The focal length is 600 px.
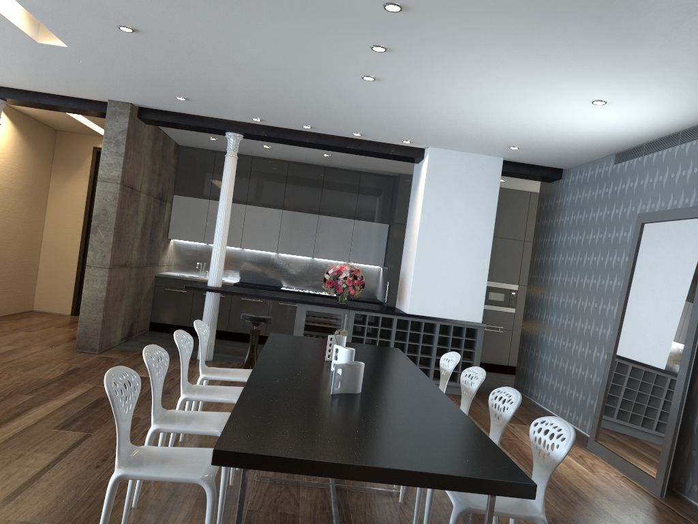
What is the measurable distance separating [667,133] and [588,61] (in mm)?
1933

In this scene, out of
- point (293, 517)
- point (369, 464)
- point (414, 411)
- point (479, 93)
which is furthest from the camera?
point (479, 93)

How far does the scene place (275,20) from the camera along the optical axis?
4033mm

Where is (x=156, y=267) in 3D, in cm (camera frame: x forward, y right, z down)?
(938, -299, 8)

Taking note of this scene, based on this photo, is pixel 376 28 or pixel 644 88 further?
pixel 644 88

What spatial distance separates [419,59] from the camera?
441 centimetres

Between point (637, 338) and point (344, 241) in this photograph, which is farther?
point (344, 241)

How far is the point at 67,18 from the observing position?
454cm

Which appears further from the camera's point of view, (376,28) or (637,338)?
(637,338)

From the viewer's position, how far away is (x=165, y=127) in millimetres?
7847

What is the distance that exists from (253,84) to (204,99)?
1.05 meters

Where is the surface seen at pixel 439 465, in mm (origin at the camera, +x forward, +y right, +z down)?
(2313, 348, 778)

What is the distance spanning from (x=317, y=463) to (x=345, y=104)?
4399mm

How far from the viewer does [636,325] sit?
545 centimetres

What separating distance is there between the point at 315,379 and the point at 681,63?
3061 mm

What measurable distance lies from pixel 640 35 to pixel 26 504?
426 centimetres

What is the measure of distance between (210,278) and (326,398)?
4776 mm

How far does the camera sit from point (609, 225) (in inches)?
252

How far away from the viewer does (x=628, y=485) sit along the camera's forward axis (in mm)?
4789

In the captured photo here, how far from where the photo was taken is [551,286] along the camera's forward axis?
769 cm

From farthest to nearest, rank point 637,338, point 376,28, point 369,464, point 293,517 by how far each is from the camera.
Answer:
point 637,338 → point 376,28 → point 293,517 → point 369,464

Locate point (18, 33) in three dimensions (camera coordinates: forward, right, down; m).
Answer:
(5.07, -2.77, -1.91)

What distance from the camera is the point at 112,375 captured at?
269 centimetres
